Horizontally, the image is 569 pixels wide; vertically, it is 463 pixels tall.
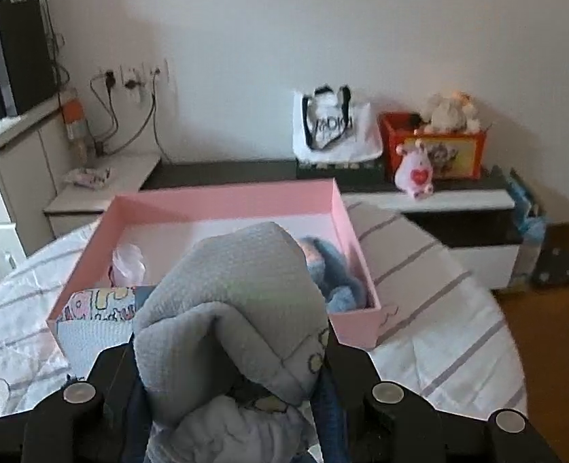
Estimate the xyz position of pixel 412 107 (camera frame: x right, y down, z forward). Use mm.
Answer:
(459, -425, 1381)

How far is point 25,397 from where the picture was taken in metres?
0.29

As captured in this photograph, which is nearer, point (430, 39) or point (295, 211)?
point (295, 211)

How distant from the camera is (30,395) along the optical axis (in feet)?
0.96

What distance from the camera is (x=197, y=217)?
0.53 m

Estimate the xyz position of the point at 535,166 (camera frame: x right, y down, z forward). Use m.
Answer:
(1.040, -0.246, 1.490)

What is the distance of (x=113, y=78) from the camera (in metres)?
1.31

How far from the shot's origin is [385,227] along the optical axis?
1.649 ft

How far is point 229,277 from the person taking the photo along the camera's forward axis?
0.308ft

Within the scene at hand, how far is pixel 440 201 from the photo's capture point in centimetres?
120.1

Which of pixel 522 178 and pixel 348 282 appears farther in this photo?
pixel 522 178

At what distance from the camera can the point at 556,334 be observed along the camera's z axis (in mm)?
1209

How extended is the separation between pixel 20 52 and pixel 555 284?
6.799 ft

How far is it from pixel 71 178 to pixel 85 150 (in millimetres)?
137

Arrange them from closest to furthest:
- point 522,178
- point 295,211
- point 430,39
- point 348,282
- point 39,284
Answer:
point 348,282 < point 39,284 < point 295,211 < point 430,39 < point 522,178

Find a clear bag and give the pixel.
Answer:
[127, 263]

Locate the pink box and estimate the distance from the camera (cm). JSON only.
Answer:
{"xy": [222, 199], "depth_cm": 51.8}

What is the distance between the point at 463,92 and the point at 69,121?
1395mm

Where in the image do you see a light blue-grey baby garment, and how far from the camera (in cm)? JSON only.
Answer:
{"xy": [229, 314], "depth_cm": 8.7}

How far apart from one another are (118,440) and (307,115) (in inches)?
51.21
